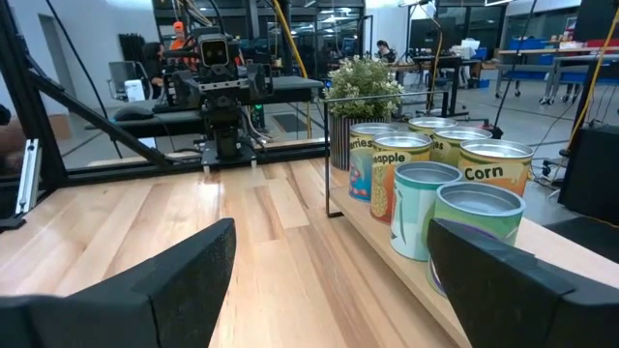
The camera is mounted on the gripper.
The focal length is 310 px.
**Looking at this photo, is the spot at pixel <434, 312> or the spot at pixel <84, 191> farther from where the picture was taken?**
spot at pixel <84, 191>

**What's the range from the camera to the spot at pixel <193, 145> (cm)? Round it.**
97

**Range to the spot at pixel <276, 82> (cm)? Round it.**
116

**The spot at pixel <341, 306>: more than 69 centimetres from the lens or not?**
No.

